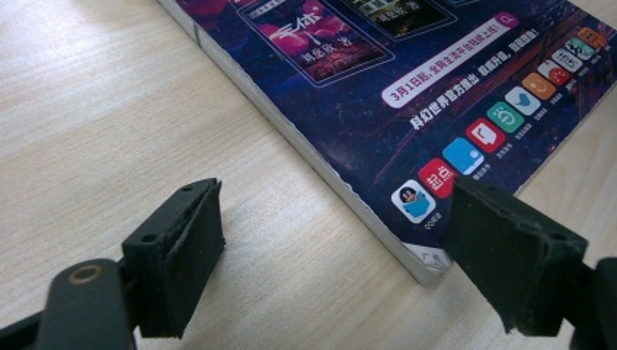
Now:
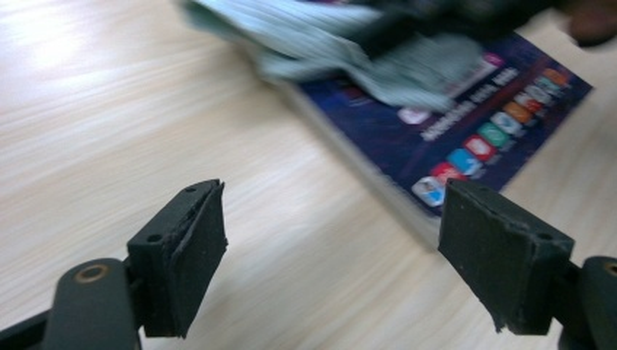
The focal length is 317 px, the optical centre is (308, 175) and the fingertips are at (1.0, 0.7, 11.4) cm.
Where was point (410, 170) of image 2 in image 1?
[390, 172]
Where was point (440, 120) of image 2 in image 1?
[437, 101]
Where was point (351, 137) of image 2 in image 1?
[304, 131]
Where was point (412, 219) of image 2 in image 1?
[388, 239]
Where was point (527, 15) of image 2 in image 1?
out of view
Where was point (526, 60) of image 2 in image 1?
[552, 19]
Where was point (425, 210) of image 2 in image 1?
[407, 227]
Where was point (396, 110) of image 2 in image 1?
[379, 89]
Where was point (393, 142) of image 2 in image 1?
[371, 133]
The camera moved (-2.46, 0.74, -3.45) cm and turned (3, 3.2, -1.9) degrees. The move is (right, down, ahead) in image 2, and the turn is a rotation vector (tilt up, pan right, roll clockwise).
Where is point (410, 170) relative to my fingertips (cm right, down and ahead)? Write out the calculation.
In image 1: (390, 172)
Lens distortion: small
With the camera's turn undone = (390, 172) rotated by (-3, -3.2, 1.9) degrees = (371, 191)
Parallax in x = 371 - 410 = -39 px
Pixels from centre = 371 - 308 = 63 px
Depth = (focal length * move right - pixels from centre * move ahead) / parallax = (317 * (-2.46) - 63 * (-3.45)) / (-39) = (-779.82 - (-217.35)) / (-39) = -562.47 / (-39) = 14.4 cm
Right of the camera = (x - centre x) * depth / focal length = (410 - 308) * 14.4 / 317 = 4.6 cm
Down from the camera = (y - centre y) * depth / focal length = (170 - 175) * 14.4 / 317 = -0.2 cm
From the fingertips = (right, down, depth) - fingertips = (4.6, -0.2, 14.4) - (1.0, 0.7, 11.4) = (3.6, -0.9, 3.0) cm
Would the fingertips close on that exact spot? no
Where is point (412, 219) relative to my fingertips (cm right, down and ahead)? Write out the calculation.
In image 1: (388, 239)
Lens distortion: small
With the camera's turn undone = (388, 239) rotated by (-3, -3.2, 1.9) degrees = (368, 258)
Parallax in x = 368 - 412 = -44 px
Pixels from centre = 368 - 308 = 60 px
Depth = (focal length * move right - pixels from centre * move ahead) / parallax = (317 * (-2.46) - 60 * (-3.45)) / (-44) = (-779.82 - (-207)) / (-44) = -572.82 / (-44) = 13.0 cm
Right of the camera = (x - centre x) * depth / focal length = (412 - 308) * 13.0 / 317 = 4.3 cm
Down from the camera = (y - centre y) * depth / focal length = (219 - 175) * 13.0 / 317 = 1.8 cm
From the fingertips = (right, down, depth) - fingertips = (4.3, 1.8, 13.0) - (1.0, 0.7, 11.4) = (3.3, 1.1, 1.6) cm
Would the fingertips close on that exact spot? maybe
